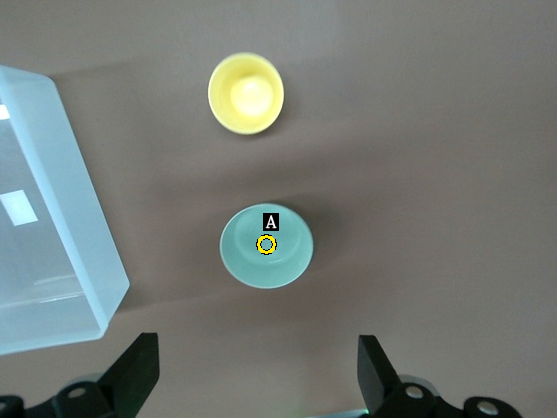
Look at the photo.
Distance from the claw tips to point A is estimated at 32.4 cm.
